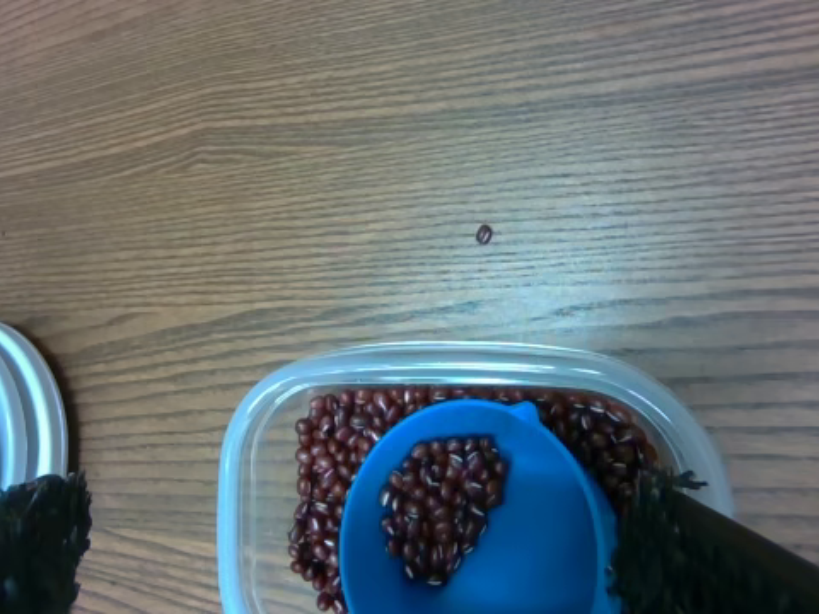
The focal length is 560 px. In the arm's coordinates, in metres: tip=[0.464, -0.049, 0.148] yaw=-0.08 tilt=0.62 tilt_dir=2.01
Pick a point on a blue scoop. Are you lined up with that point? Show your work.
Blue scoop: at (533, 568)
Spot straight below the gripper: (462, 431)
Gap right in the picture: about 0.023 m
Gap up in the picture: about -0.047 m
Picture right, in the arm's axes = (cos(yaw), sin(yaw)) = (cos(-0.08), sin(-0.08)) = (0.997, -0.080)
Picture up, in the arm's axes = (-sin(yaw), cos(yaw)) = (0.080, 0.997)
Move = gap right * picture right + gap up * picture up = 0.023 * (0.997, -0.080) + (-0.047) * (0.080, 0.997) = (0.019, -0.049) m
Goal = tip + move = (0.464, -0.049) + (0.019, -0.049) = (0.483, -0.098) m
Distance to move = sqrt(0.019^2 + (-0.049)^2) = 0.053 m
Lined up (within 0.02 m)? 0.053 >= 0.02, so no
